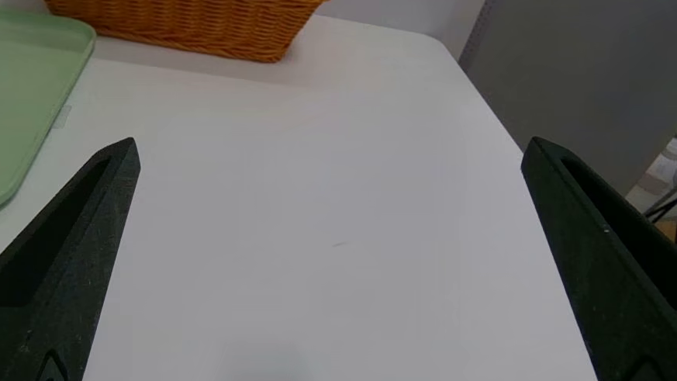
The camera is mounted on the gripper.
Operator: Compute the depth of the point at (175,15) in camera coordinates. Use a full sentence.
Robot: The depth of the point at (175,15) is 44.0 cm.
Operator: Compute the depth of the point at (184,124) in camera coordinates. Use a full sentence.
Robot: The depth of the point at (184,124) is 37.3 cm.
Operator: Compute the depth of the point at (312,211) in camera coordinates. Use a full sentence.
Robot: The depth of the point at (312,211) is 33.8 cm.
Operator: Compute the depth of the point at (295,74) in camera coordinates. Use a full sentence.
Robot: The depth of the point at (295,74) is 48.5 cm.
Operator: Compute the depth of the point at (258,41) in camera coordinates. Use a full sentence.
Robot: The depth of the point at (258,41) is 47.2 cm.
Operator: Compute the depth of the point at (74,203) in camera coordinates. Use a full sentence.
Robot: The depth of the point at (74,203) is 9.0 cm.
